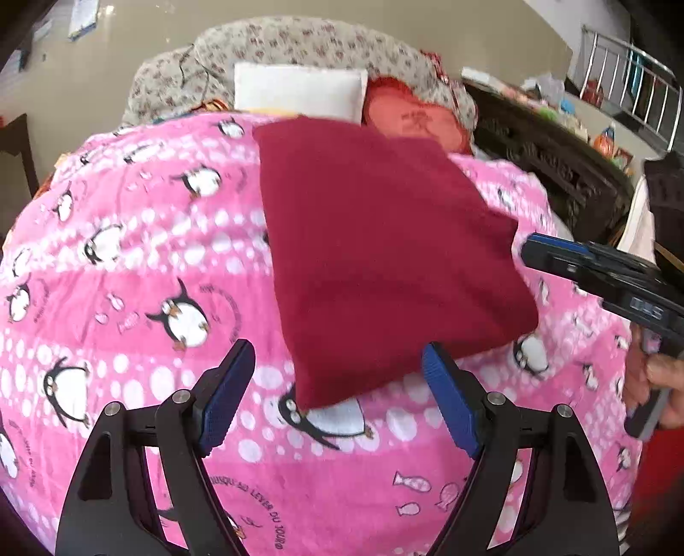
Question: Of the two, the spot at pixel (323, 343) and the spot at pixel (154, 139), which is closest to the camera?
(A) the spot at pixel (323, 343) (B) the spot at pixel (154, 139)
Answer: (A)

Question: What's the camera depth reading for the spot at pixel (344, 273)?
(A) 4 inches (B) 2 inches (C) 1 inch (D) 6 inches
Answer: (D)

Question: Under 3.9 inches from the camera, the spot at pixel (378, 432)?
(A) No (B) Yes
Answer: (A)

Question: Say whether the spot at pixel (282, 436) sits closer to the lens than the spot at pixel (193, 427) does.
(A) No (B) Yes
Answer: (A)

